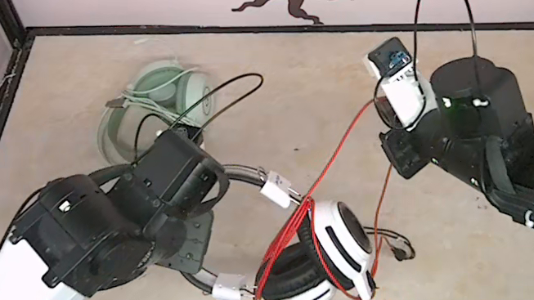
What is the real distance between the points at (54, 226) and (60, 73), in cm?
76.7
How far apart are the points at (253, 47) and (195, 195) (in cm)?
72.7
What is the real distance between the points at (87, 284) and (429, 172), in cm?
69.7
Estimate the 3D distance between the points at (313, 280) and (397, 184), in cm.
40.5
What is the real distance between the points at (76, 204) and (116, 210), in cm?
3.0
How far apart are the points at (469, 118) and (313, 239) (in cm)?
22.1
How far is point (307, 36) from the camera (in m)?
1.25
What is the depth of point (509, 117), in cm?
50.2
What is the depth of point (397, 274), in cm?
91.3
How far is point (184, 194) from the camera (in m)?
0.52
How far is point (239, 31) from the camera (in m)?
1.23
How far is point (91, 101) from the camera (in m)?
1.12
